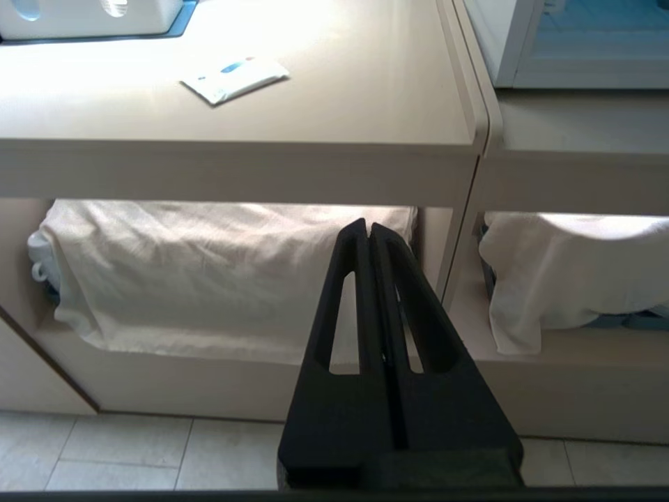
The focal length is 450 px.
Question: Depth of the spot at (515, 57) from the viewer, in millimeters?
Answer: 550 millimeters

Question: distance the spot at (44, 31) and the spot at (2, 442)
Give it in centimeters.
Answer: 107.4 centimeters

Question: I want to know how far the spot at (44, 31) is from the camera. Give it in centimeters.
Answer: 73.7 centimeters

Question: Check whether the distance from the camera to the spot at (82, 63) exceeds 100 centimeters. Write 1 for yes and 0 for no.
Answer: 0

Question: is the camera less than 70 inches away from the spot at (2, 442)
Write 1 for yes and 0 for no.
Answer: 1

